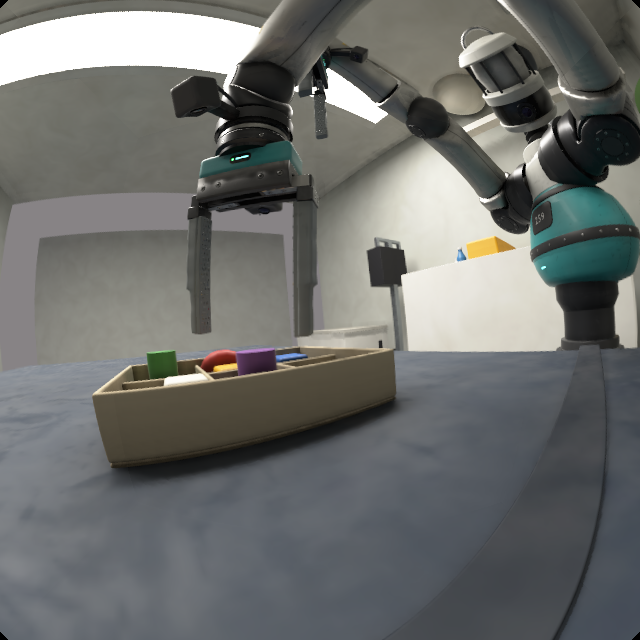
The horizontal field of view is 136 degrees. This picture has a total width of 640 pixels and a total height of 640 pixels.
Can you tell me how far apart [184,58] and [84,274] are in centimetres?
450.2

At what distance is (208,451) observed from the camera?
99mm

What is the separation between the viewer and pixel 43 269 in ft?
10.544

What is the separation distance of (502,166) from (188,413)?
290.7 centimetres

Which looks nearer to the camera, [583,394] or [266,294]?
[583,394]

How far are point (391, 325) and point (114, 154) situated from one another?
409.8 cm

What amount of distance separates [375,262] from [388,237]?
87.8 cm

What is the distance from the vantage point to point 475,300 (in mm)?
1294

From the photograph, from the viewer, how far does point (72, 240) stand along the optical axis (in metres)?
3.581

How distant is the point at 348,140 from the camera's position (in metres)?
2.799

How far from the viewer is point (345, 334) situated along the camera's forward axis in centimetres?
302.3

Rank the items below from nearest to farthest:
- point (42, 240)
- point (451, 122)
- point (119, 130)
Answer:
point (451, 122), point (119, 130), point (42, 240)

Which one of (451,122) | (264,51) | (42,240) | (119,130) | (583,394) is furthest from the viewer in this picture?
(42,240)

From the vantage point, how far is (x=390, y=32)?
1.186 metres

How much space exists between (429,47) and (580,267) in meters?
2.506

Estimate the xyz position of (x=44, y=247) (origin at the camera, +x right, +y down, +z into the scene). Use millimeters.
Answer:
(-5503, -1448, 3204)

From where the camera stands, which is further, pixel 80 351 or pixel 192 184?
pixel 80 351

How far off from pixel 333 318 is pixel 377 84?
13.274ft

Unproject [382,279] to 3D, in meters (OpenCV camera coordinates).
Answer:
(0.598, -0.388, 2.512)

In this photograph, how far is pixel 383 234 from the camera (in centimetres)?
329.8

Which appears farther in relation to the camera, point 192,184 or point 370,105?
point 192,184

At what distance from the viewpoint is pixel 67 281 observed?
3544mm

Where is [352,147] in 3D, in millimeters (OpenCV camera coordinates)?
(417, -2216, 2954)
